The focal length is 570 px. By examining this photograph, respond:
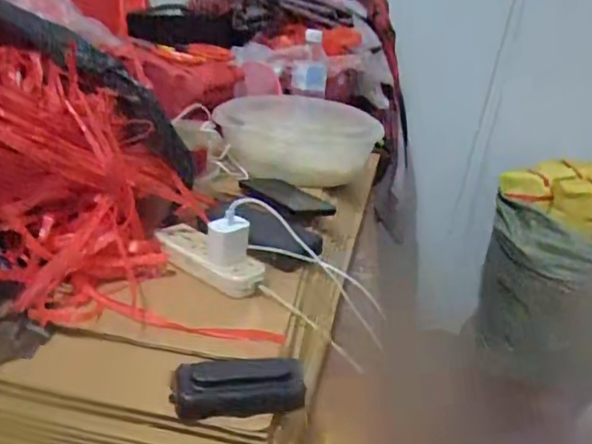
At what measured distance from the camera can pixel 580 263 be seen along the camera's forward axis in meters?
1.36

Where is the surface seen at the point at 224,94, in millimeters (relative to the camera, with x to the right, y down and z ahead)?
(-150, -265, 1188)

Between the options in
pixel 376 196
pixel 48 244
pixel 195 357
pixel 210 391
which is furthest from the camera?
pixel 376 196

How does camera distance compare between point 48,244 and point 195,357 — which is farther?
point 48,244

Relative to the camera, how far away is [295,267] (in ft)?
2.26

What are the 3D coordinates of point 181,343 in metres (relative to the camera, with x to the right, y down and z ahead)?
(-0.105, 0.111, 0.523)

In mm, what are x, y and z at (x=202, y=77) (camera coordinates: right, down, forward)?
(-187, -289, 1143)

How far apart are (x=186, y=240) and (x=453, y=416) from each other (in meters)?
0.34

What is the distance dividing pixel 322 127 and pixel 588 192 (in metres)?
1.01

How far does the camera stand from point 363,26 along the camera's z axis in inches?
63.95

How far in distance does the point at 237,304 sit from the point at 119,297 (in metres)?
0.12

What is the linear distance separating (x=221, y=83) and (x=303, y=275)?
0.60m

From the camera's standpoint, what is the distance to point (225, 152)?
0.92m

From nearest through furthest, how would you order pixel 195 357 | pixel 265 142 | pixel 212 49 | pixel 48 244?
pixel 195 357, pixel 48 244, pixel 265 142, pixel 212 49

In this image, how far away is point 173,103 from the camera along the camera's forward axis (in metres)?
1.16

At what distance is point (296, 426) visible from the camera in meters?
0.46

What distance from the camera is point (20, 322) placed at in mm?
510

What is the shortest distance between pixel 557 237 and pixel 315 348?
1042 millimetres

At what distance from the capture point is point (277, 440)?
1.472 ft

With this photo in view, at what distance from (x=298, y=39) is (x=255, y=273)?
29.98 inches

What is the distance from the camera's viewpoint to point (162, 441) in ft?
1.47

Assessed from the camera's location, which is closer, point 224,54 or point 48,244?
point 48,244

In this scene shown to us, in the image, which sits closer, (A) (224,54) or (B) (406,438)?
(B) (406,438)
